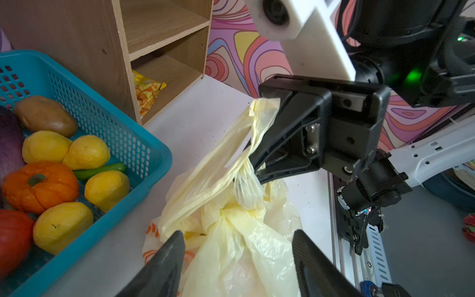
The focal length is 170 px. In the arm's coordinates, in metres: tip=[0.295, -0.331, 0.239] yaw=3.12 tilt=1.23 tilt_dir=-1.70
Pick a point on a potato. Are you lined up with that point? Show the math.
Potato: pixel (42, 113)
Spot straight below the gripper: (197, 286)
Offset right in the image ≈ -0.303 m
Offset up in the image ≈ 0.210 m
Image right, in the arm's axes = (cos(yaw), sin(yaw)) = (cos(3.12), sin(3.12)) = (-1.000, 0.022)
Image up, in the arm's axes = (-sin(yaw), cos(yaw)) = (-0.022, -1.000)
Move = offset right × image right + offset up × image up = -0.303 × (-1.000, 0.022) + 0.210 × (-0.022, -1.000) = (0.298, -0.217) m
Goal = tip + move = (0.295, -0.331) + (0.298, -0.217) = (0.593, -0.548) m
Distance to move = √(0.298² + (-0.217)²) = 0.369 m
Lined up (within 0.02 m)? 0.369 ≥ 0.02, so no
